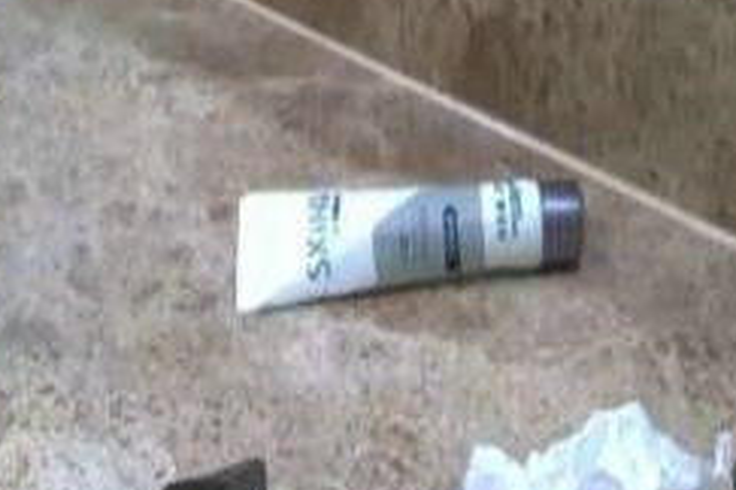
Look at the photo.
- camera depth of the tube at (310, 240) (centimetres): 33
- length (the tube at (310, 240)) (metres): 0.12
